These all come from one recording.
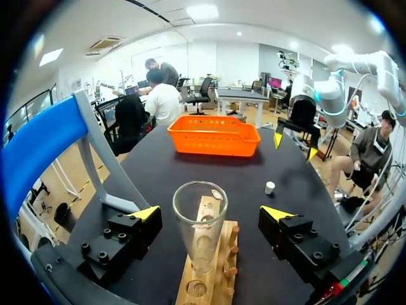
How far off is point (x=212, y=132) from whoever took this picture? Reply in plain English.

The camera is 0.38 meters from point (x=212, y=132).

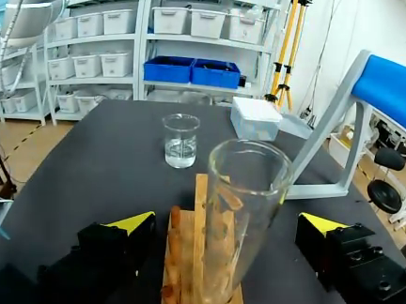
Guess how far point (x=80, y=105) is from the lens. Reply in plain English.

Looks like 1.79 meters.

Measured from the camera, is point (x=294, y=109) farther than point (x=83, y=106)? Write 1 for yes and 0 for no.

1

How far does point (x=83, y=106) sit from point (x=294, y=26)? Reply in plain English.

My estimate is 2.46 meters.

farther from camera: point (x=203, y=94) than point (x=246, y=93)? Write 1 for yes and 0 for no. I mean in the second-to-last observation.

1

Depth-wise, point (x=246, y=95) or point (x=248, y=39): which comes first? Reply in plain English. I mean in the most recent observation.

Point (x=248, y=39), I think.

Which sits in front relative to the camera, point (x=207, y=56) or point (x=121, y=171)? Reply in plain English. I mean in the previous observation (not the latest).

Point (x=121, y=171) is closest.

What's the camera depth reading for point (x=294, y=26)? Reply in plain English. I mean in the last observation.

It's 1.71 meters away.

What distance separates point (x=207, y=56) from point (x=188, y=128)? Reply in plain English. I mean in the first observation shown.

Looks like 4.89 meters.

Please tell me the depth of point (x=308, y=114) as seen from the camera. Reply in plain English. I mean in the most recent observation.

2.35 meters.

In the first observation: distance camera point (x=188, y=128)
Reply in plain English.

I'd say 0.53 meters.

